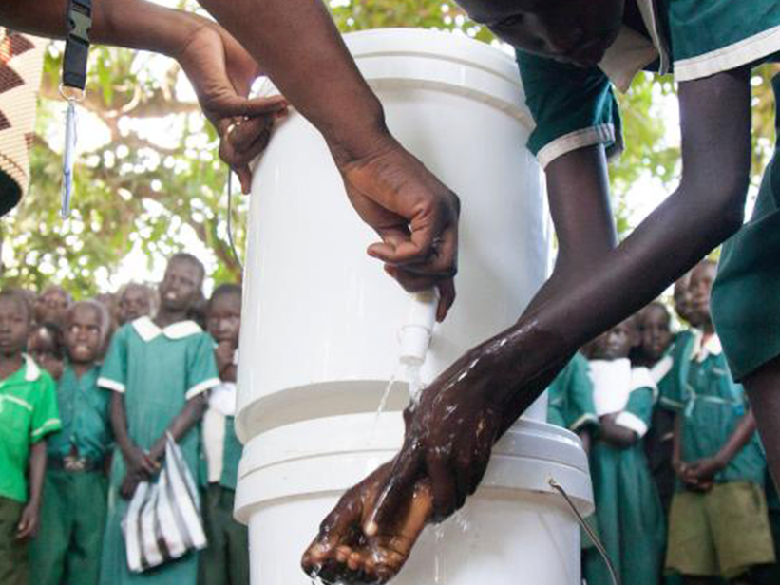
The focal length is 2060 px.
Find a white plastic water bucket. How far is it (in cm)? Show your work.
Location: (327, 241)
Opposite edges: (249, 438), (503, 55)
Span in pixels = √((503 - 249)² + (438 - 55)²) = 460 px
Real span ≈ 48.4 cm
Distance = focal length × real span / span in pixels = 2060 × 48.4 / 460 = 216.7 cm
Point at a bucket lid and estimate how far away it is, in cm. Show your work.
Location: (379, 443)
Opposite edges: (241, 459), (585, 459)
Span in pixels = 585 - 241 = 344 px
Real span ≈ 34.4 cm
Distance = focal length × real span / span in pixels = 2060 × 34.4 / 344 = 206.0 cm
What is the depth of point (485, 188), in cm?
218.0
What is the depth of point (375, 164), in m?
1.966
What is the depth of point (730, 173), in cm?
197.3
